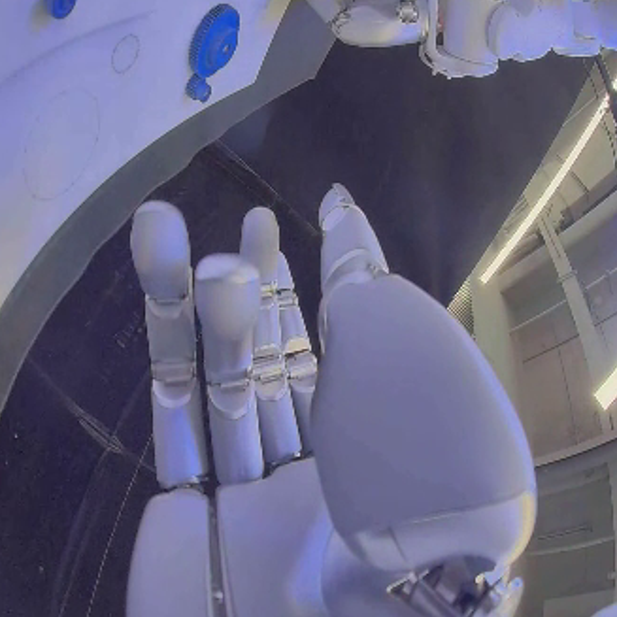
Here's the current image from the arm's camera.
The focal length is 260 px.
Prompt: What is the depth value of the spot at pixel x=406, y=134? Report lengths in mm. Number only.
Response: 931

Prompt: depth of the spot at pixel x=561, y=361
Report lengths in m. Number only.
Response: 1.701

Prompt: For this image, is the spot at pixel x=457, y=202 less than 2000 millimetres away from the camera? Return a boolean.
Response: True

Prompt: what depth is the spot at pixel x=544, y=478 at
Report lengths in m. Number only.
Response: 1.139

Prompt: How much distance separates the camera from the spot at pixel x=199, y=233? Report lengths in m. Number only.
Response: 0.722

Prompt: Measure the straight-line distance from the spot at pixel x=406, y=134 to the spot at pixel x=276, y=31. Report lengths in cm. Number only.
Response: 84.5

